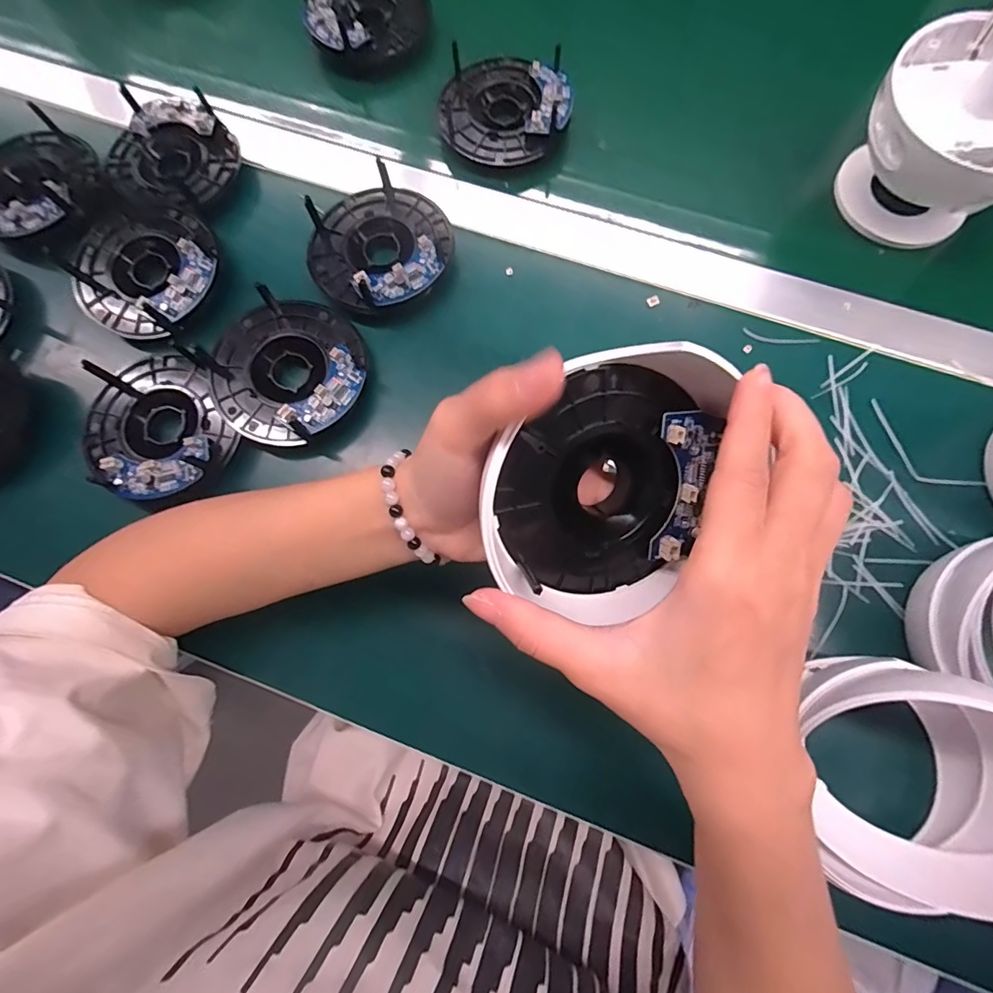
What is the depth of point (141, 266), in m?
0.315
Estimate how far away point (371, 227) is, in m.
0.318
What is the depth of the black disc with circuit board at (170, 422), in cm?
30.1
